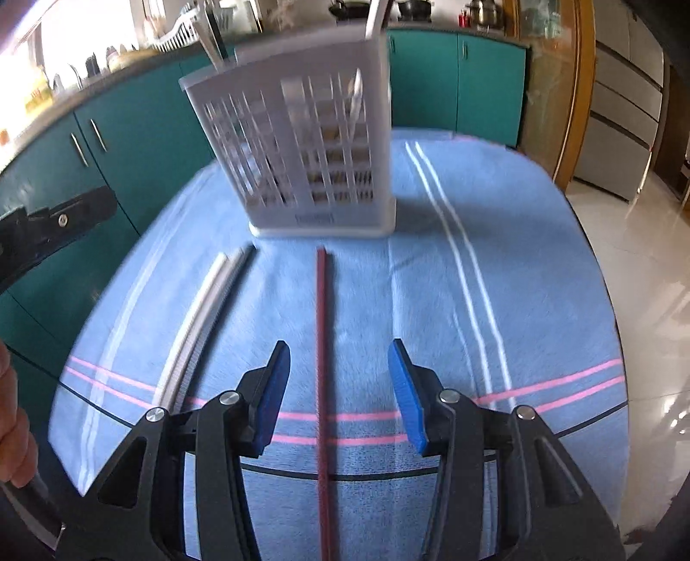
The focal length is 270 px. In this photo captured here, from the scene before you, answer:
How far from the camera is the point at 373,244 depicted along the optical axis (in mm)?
211

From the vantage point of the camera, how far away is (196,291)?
0.21m

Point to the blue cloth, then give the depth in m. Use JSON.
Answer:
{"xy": [496, 281], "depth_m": 0.173}

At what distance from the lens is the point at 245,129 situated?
0.15 m

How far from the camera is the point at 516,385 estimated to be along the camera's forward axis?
4.94 inches

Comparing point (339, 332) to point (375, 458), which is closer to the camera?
point (375, 458)

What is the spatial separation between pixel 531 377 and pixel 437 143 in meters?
0.30

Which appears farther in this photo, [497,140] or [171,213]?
[497,140]

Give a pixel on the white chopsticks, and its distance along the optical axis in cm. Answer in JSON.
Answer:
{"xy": [194, 328], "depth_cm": 17.8}

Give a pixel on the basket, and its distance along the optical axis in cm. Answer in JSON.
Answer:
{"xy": [302, 143], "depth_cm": 15.9}

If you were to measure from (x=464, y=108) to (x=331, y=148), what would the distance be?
1643 mm

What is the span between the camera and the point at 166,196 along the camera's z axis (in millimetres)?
626

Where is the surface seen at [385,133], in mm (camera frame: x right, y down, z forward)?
(29, -94, 149)

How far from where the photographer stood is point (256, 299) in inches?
7.57

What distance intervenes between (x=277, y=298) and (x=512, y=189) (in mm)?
268

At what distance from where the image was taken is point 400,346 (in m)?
0.11

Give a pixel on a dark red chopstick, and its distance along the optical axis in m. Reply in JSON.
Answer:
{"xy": [321, 345], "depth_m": 0.163}

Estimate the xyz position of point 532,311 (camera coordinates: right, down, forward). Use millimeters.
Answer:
(137, 22, 153)

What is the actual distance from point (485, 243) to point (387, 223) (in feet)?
0.28

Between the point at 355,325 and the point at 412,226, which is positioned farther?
the point at 412,226

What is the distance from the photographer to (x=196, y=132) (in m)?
0.66
